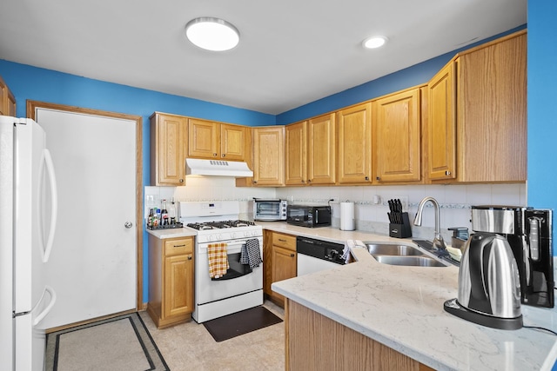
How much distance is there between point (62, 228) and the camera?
273 centimetres

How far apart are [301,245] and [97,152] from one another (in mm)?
2338

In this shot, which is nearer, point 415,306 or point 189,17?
point 415,306

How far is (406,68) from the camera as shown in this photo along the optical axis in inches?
107

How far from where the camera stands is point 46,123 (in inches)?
106

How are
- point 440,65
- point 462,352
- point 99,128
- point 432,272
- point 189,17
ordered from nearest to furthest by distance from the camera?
point 462,352
point 432,272
point 189,17
point 440,65
point 99,128

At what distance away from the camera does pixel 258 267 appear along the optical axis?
3.28 meters

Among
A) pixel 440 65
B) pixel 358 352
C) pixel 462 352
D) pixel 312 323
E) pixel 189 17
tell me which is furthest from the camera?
pixel 440 65

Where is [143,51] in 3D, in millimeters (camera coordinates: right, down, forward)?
(-1138, -1127, 2359)

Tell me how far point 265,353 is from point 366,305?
5.36 ft

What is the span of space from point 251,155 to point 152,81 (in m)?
1.43

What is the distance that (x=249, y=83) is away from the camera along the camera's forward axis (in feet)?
10.2

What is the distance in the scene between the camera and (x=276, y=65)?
8.73 ft

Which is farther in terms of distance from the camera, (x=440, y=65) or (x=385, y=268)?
(x=440, y=65)

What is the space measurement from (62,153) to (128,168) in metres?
0.59

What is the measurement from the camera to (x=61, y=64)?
2.58 metres

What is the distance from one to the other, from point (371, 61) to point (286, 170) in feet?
5.52

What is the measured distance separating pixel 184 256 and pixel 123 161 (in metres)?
1.25

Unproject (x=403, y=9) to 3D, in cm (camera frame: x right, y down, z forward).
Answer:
(81, -115, 182)

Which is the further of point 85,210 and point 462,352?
point 85,210

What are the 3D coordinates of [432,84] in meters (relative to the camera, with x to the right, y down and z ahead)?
(1.22, -0.80, 2.23)

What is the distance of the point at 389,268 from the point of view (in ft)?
5.26

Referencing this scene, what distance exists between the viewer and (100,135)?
2.94 m
